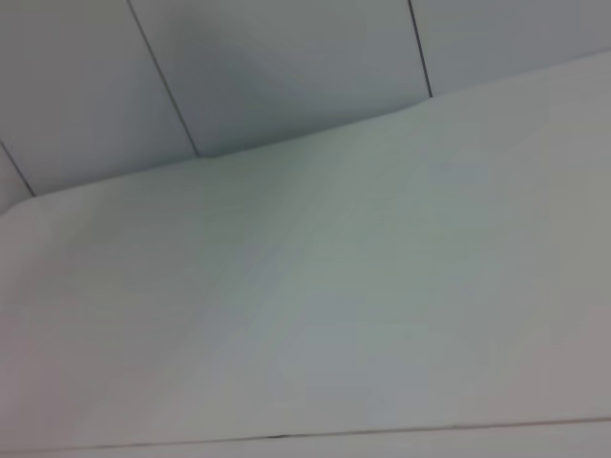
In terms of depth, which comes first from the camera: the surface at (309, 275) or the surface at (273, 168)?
The surface at (309, 275).
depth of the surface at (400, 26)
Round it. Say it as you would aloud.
Seventy-nine centimetres.
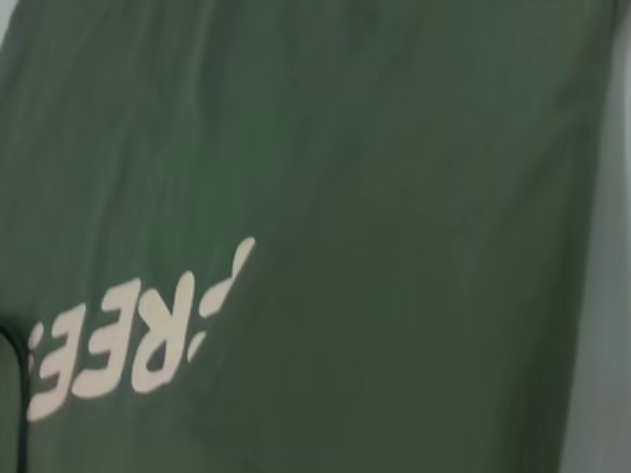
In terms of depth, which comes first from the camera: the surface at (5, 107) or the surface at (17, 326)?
The surface at (17, 326).
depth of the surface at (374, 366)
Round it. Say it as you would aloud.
Thirty-two centimetres.
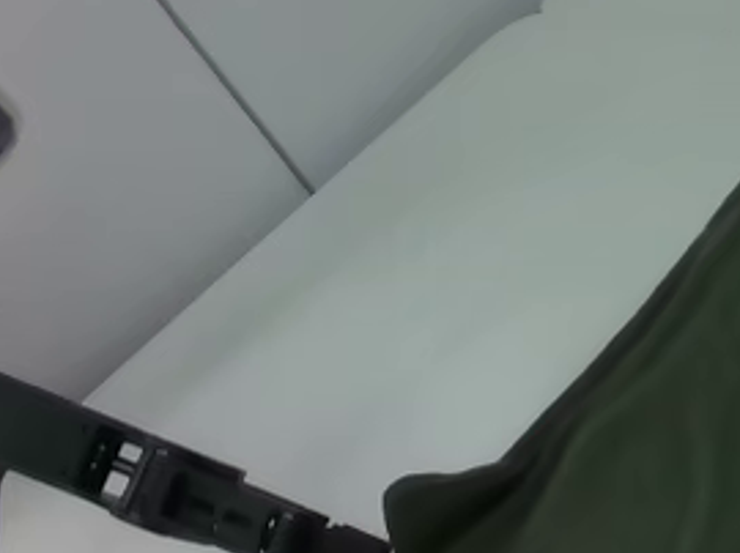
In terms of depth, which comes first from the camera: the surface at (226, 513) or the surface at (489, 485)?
The surface at (226, 513).
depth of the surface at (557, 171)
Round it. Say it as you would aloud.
Seventy-five centimetres.
